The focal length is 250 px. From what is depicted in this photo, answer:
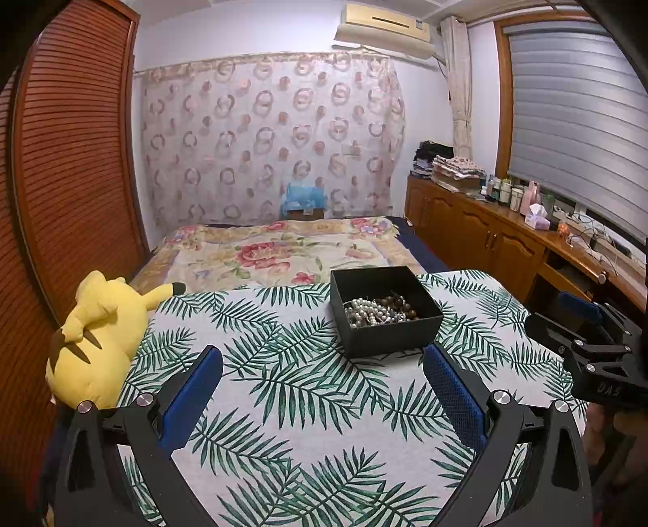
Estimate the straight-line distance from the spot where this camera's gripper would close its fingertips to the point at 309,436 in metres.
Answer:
0.15

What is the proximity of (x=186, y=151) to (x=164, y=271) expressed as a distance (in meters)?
1.34

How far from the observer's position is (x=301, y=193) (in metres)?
2.04

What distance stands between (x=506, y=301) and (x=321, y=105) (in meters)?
2.01

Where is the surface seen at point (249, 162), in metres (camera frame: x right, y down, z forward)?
(-0.618, -0.938, 1.850)

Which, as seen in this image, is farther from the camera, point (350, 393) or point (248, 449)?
point (350, 393)

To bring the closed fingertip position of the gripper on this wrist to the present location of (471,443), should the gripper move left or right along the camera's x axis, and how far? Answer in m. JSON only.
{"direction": "right", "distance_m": 0.050}

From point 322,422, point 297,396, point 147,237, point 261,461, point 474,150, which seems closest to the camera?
point 261,461

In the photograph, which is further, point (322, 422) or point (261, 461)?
point (322, 422)

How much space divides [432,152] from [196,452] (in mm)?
2305

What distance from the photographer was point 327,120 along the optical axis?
1.80 m

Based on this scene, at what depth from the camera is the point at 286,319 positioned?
1.208 feet

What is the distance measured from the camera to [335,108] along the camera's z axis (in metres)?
1.75

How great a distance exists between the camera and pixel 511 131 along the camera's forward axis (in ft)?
4.16

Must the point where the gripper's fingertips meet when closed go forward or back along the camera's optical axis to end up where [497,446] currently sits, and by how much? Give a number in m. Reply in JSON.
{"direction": "back", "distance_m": 0.088}

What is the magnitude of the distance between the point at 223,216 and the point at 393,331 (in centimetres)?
207.7

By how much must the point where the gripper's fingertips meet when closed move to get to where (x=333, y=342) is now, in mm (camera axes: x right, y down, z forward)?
(13, 55, 200)

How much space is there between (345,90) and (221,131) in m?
1.08

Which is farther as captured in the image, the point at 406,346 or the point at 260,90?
the point at 260,90

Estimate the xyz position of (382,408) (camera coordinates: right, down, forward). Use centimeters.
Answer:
(6.5, 14.7, 24.4)

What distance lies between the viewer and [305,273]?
102.7 centimetres

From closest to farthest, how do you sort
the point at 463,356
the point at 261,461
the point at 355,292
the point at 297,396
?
the point at 261,461
the point at 297,396
the point at 463,356
the point at 355,292

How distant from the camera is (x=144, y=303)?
577mm

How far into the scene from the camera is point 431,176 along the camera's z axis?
6.054ft

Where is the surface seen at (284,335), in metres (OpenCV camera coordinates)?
(-0.055, 0.083, 0.340)

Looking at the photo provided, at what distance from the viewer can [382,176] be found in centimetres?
208.3

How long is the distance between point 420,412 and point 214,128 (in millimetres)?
2184
